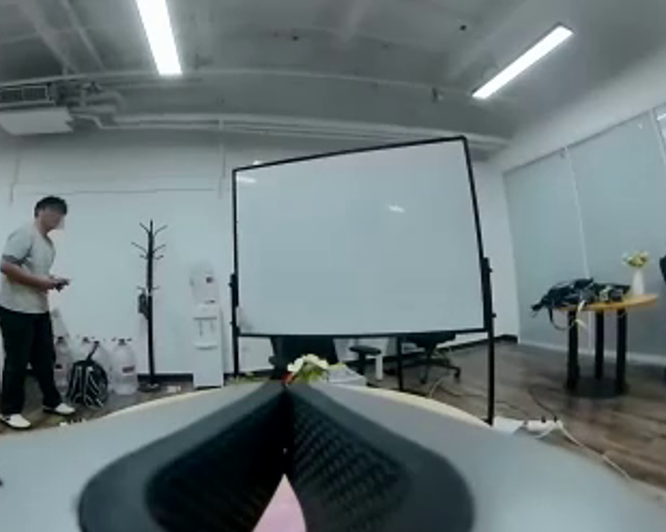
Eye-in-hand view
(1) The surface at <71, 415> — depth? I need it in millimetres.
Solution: 2022
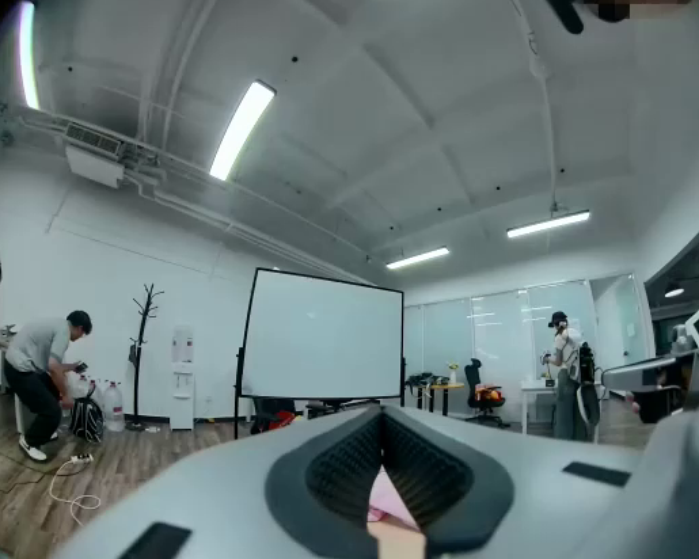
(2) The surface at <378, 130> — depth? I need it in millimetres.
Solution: 2327
